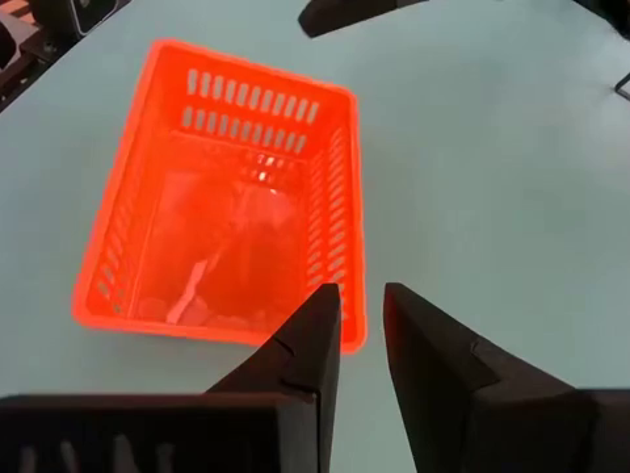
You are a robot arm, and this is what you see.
Question: Is it more than 9 inches from the camera to the spot at pixel (559, 224)?
A: Yes
B: No
Answer: A

Question: Estimate the distance from the camera to the spot at pixel (622, 231).
A: 14.6 inches
B: 27.4 inches
Answer: A

Question: I'd like the distance from the camera to the spot at pixel (106, 83).
A: 10.5 inches
B: 3.2 inches
C: 5.8 inches
Answer: A

Question: Depth of the spot at pixel (546, 185) from the viewer?
A: 6.8 inches
B: 14.3 inches
Answer: B

Question: Could you figure out which of the spot at pixel (397, 26) and the spot at pixel (404, 305) is farther away?
A: the spot at pixel (404, 305)
B: the spot at pixel (397, 26)
Answer: B

Question: Depth estimate for the spot at pixel (278, 227), please.
A: 14.9 inches
B: 10.2 inches
Answer: B

